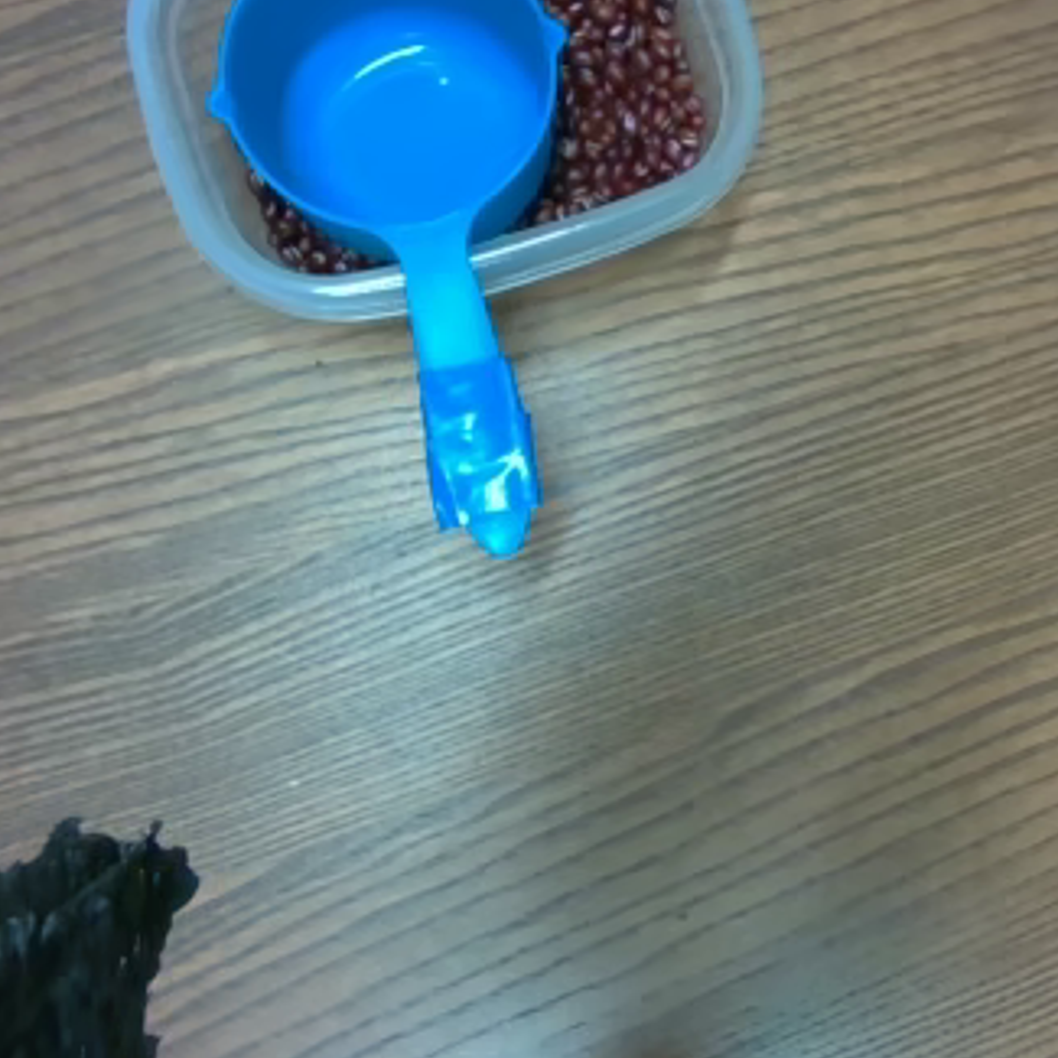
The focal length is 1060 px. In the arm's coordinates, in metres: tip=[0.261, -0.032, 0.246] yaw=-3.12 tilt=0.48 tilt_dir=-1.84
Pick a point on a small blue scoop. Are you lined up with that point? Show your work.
Small blue scoop: pixel (385, 83)
Going straight down, the gripper lands at: (571, 644)
Gap right in the picture ≈ -0.059 m
Gap up in the picture ≈ 0.173 m
Picture right, in the arm's axes = (cos(yaw), sin(yaw)) = (cos(-3.12), sin(-3.12)) = (-1.000, -0.022)
Picture up, in the arm's axes = (-sin(yaw), cos(yaw)) = (0.022, -1.000)
Move = gap right × picture right + gap up × picture up = -0.059 × (-1.000, -0.022) + 0.173 × (0.022, -1.000) = (0.063, -0.172) m
New position = tip + move = (0.261, -0.032) + (0.063, -0.172) = (0.324, -0.204) m
Distance to move = √(0.063² + (-0.172)²) = 0.183 m
Lined up (within 0.02 m)? 0.183 ≥ 0.02, so no
